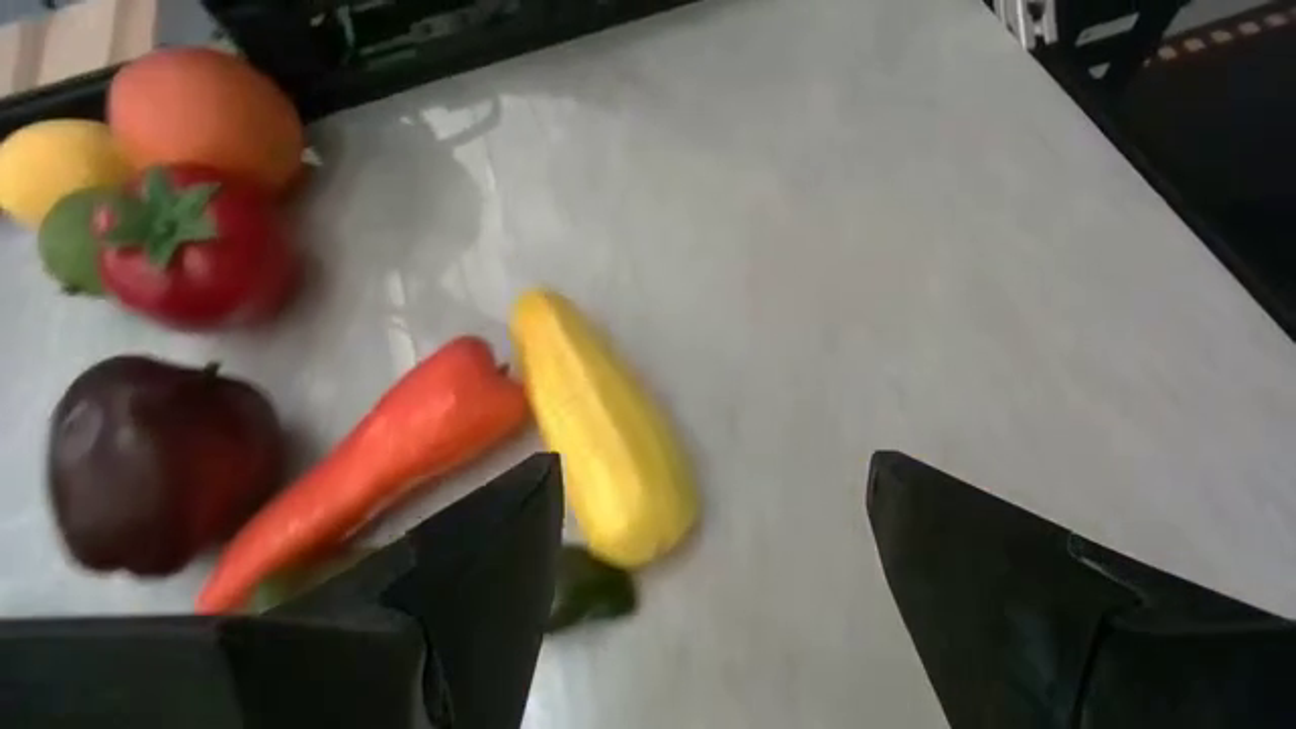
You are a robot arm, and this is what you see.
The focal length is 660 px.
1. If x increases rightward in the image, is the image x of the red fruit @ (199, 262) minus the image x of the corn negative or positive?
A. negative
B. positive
A
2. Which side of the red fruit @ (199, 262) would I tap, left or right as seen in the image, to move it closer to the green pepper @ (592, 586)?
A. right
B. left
B
